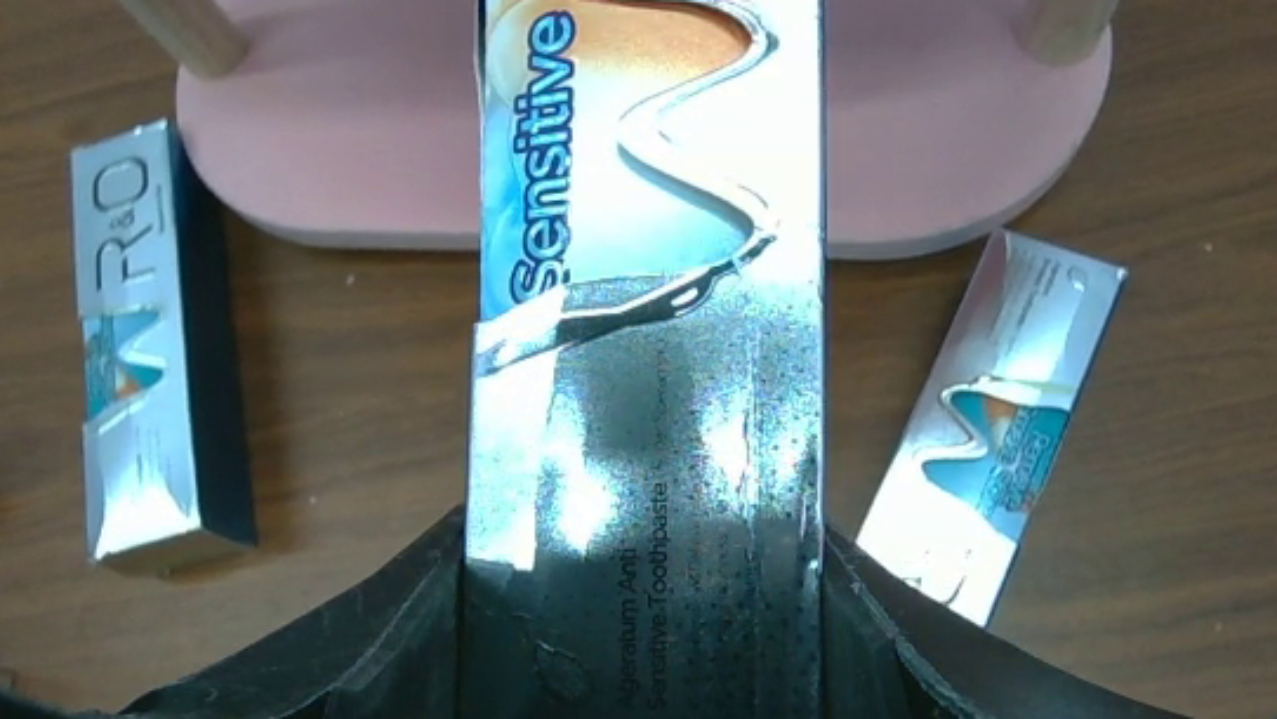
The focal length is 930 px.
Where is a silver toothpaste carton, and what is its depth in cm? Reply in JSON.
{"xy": [166, 434], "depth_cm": 34.8}
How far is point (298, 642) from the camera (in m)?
0.091
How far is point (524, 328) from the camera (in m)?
0.120
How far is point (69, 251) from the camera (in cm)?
43.4
